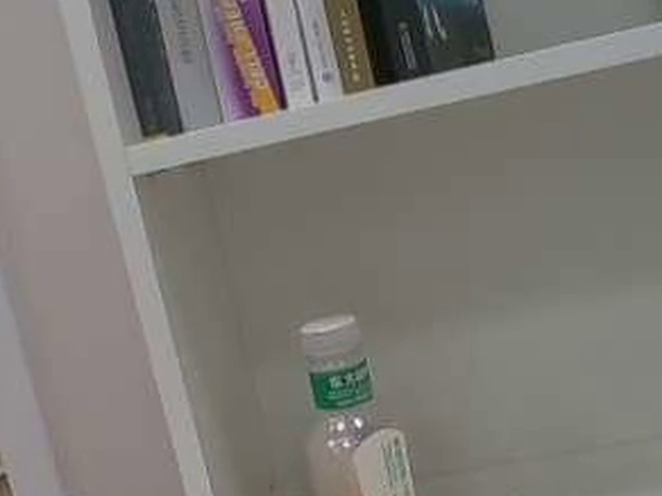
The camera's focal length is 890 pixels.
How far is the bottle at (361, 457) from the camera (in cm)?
60.6
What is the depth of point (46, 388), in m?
0.84
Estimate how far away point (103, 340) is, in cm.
82.2
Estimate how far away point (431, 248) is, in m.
0.77
